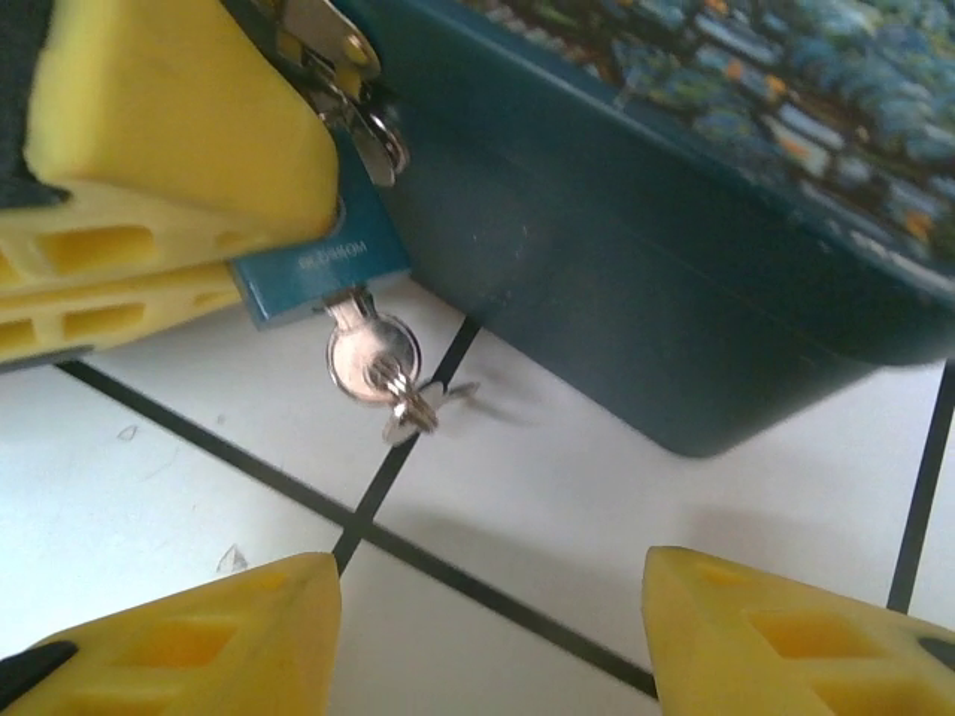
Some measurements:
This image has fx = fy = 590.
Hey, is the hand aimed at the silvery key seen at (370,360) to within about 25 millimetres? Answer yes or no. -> No.
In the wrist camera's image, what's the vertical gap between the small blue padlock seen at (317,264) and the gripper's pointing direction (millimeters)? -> 49 up
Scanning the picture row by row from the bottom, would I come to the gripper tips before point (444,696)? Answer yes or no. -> No.
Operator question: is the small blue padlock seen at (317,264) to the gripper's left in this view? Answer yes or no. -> Yes.
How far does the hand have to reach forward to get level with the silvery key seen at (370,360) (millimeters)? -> 6
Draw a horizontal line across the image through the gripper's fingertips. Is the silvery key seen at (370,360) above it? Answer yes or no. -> Yes.
